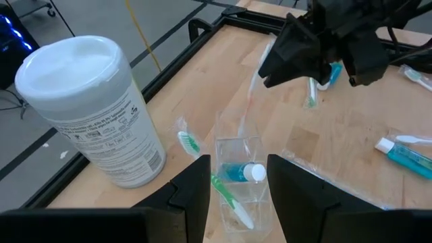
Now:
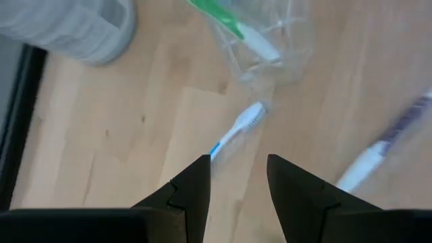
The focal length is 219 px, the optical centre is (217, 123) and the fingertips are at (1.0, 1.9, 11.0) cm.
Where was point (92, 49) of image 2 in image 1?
[132, 178]
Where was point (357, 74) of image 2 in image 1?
out of view
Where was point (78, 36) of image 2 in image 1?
[129, 171]
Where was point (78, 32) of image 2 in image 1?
[131, 169]
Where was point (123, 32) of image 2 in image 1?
[156, 171]
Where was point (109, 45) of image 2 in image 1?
[142, 178]
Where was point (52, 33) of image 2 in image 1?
[117, 167]
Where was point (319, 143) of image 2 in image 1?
out of view
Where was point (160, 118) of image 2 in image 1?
out of view
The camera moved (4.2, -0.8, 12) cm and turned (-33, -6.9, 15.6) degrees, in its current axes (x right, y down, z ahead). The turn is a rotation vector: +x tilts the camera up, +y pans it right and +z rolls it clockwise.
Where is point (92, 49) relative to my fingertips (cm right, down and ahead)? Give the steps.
Match in image 1: (132, 178)
Lens distortion: small
With the camera's turn undone = (132, 178) rotated by (33, 6.9, -15.6) degrees = (161, 67)
Disparity in x = 161 - 92 = 69 px
Pixels from centre = 161 - 217 = -56 px
Depth = (focal length · move right - pixels from centre · move ahead) / disparity = (219 · 4.2 - (-56) · 12) / 69 = (919.8 - (-672)) / 69 = 1591.8 / 69 = 23.1 cm
Right of the camera ≈ -13.4 cm
Down from the camera ≈ -7.9 cm
Offset = (right, down, depth) - fingertips = (-13.4, -7.9, 23.1) - (1.0, 1.9, 11.0) = (-14.4, -9.8, 12.1) cm
Between the fingers? no
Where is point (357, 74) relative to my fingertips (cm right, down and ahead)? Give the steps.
Match in image 1: out of view, so can't triangulate
Depth ≈ 20.1 cm
Right of the camera ≈ 13.0 cm
Down from the camera ≈ -4.6 cm
Offset = (right, down, depth) - fingertips = (13.0, -4.6, 20.1) - (1.0, 1.9, 11.0) = (12.0, -6.5, 9.1) cm
Between the fingers? no
